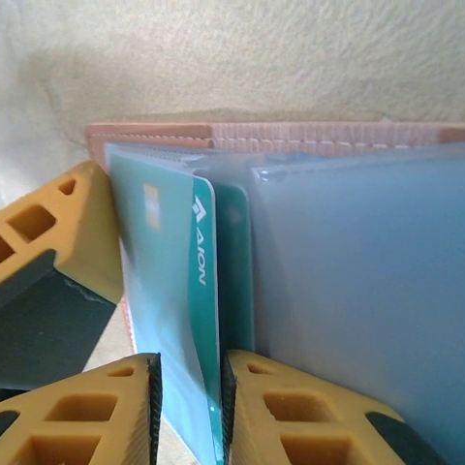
Estimate the sideways and vertical offset of the teal credit card seen at column 172, row 271 from the gripper's line of sight. Use centimetres.
Answer:
0.5 to the left and 2.0 up
Could you estimate how far the teal credit card seen at column 172, row 271 is from the camera, in centimetres? Just the number.
Answer:
9.6
